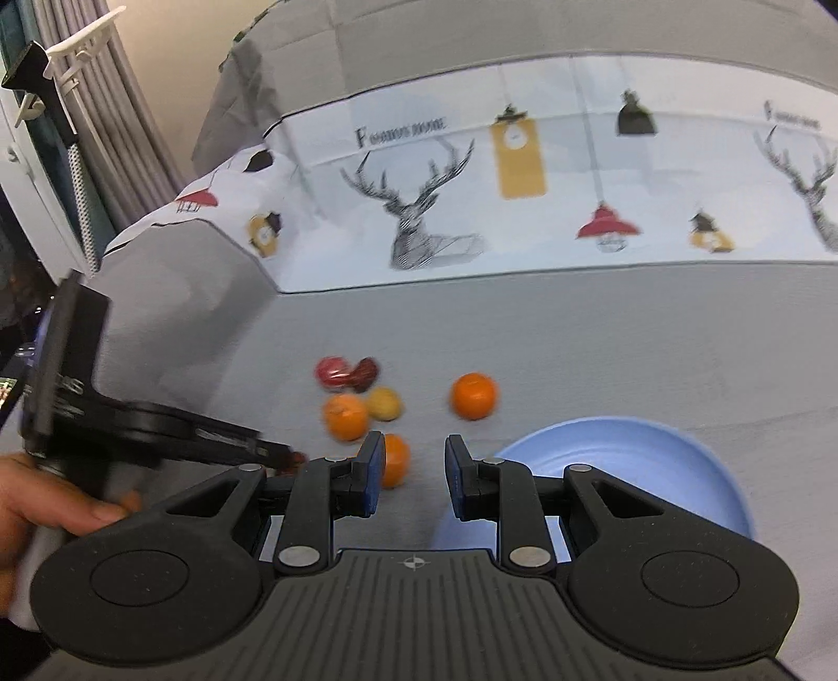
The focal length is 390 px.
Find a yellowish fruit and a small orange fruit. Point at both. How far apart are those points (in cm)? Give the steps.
Yellowish fruit: at (382, 401), depth: about 31.4 cm
Small orange fruit: at (472, 391), depth: about 29.5 cm
Difference across the image: about 7.0 cm
Depth difference = 31.4 - 29.5 = 1.9 cm
Total distance = sqrt(difference across the image^2 + depth difference^2) = sqrt(7.0^2 + 1.9^2) = 7.3 cm
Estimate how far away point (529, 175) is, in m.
0.45
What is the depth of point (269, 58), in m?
0.46
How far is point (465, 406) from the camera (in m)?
0.30
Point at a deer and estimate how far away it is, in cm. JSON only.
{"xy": [414, 246], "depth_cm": 49.5}
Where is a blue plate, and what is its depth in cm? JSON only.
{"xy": [647, 454], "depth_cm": 22.3}
